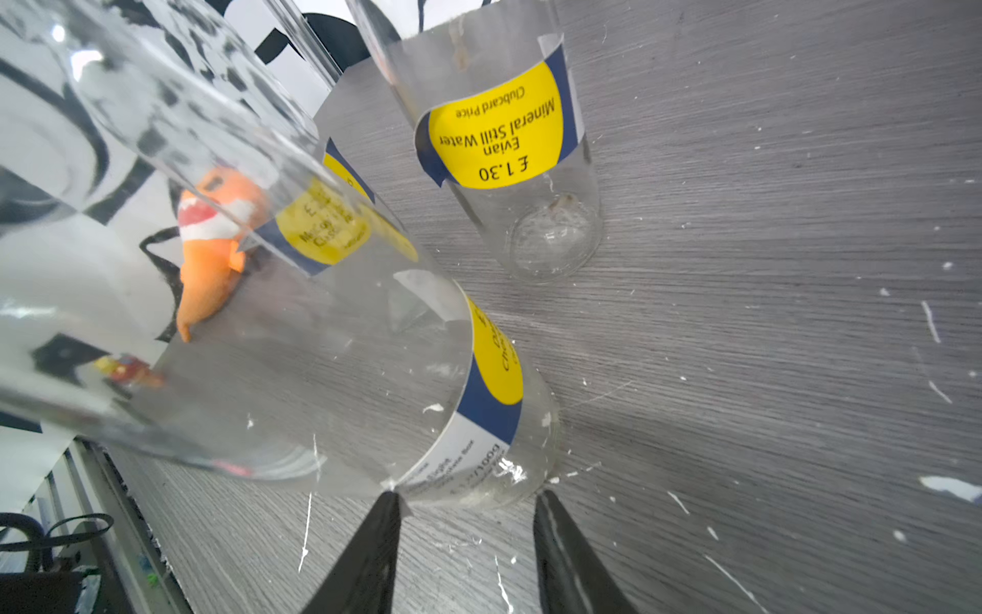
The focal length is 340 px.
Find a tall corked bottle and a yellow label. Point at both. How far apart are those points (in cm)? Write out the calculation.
Tall corked bottle: at (475, 71), depth ≈ 11.3 cm
Yellow label: at (496, 356), depth ≈ 10.9 cm
Offset across the image ≈ 8.8 cm
Depth offset = 11.3 - 10.9 = 0.4 cm
Straight-line distance = sqrt(offset across the image^2 + depth offset^2) = sqrt(8.8^2 + 0.4^2) = 8.8 cm
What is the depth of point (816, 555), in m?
0.12
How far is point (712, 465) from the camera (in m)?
0.14
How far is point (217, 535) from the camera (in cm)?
26.4
